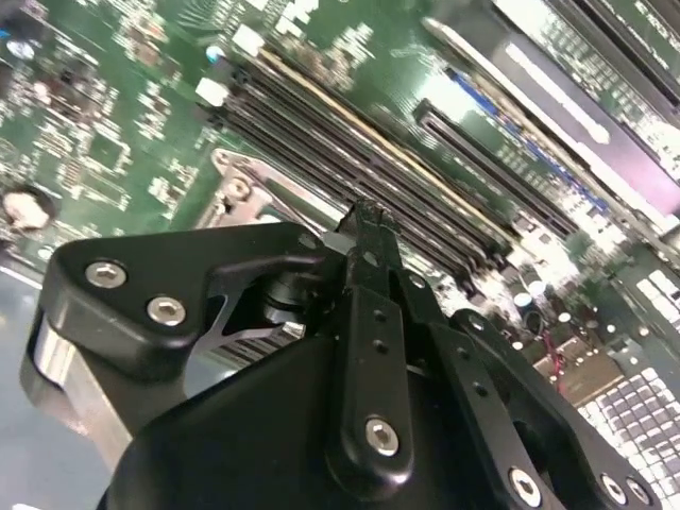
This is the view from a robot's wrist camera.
what is distance between pixel column 668, row 362 and pixel column 267, row 310
Answer in cm.

18.7

Checking: how far is pixel column 555, row 126 from my camera right now in cm?

10.6

How far is pixel column 546, row 163 from where the picture was taken in cm?

18.3

